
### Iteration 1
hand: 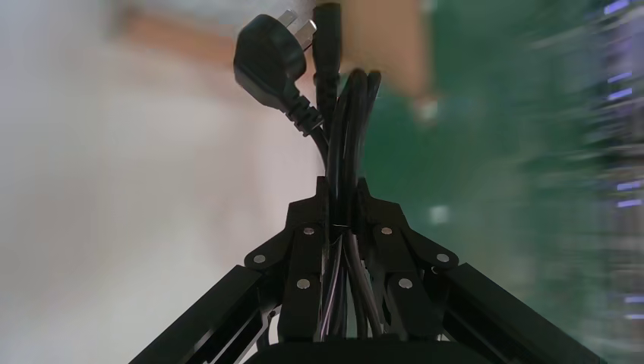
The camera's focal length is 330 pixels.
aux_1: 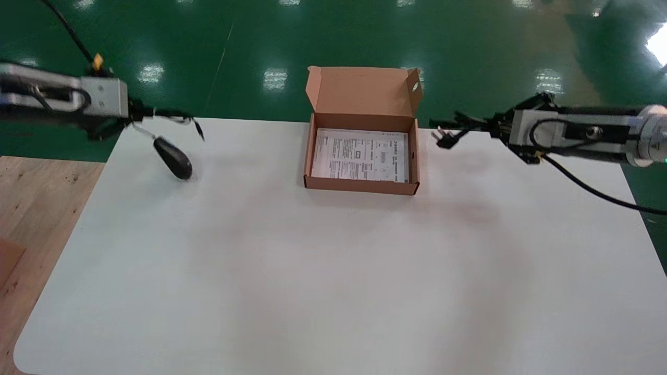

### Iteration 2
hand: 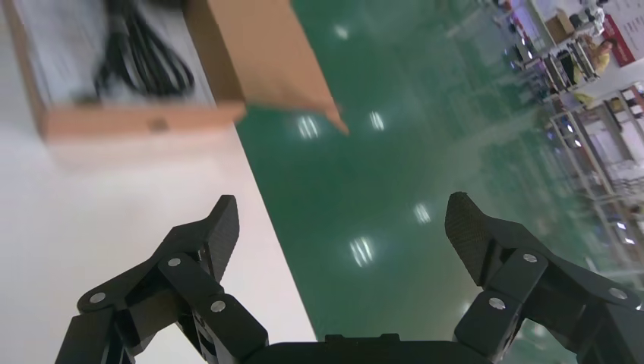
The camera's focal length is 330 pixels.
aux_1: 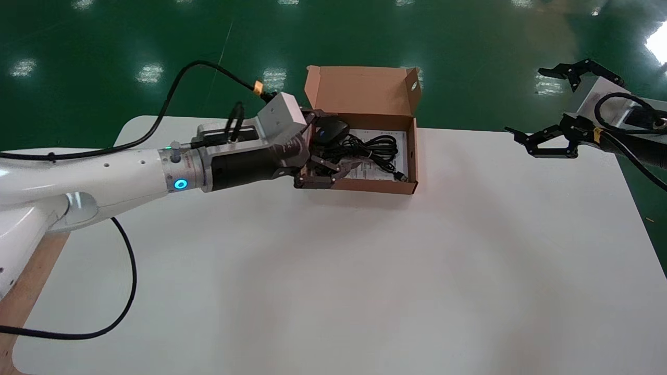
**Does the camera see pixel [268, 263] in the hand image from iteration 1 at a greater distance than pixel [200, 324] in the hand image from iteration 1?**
Yes.

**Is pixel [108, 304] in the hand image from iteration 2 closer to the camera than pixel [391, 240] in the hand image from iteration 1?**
Yes.

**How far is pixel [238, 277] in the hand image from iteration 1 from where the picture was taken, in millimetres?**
About 91 millimeters.

